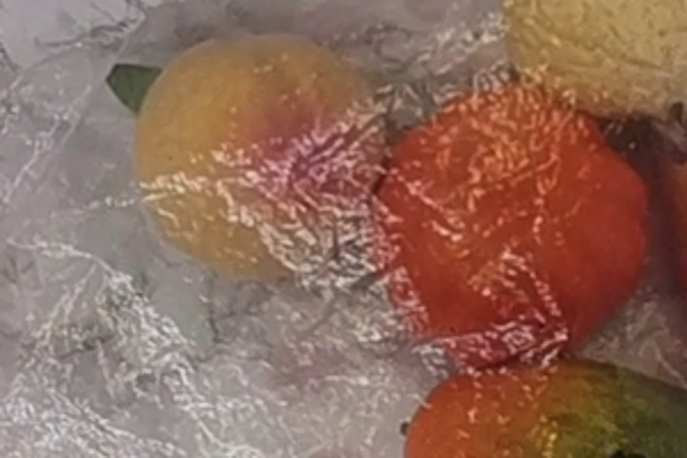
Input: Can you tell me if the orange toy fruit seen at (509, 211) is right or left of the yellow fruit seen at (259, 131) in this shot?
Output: right
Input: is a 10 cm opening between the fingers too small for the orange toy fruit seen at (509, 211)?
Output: no
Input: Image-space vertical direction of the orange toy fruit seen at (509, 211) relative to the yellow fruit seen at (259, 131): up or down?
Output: down
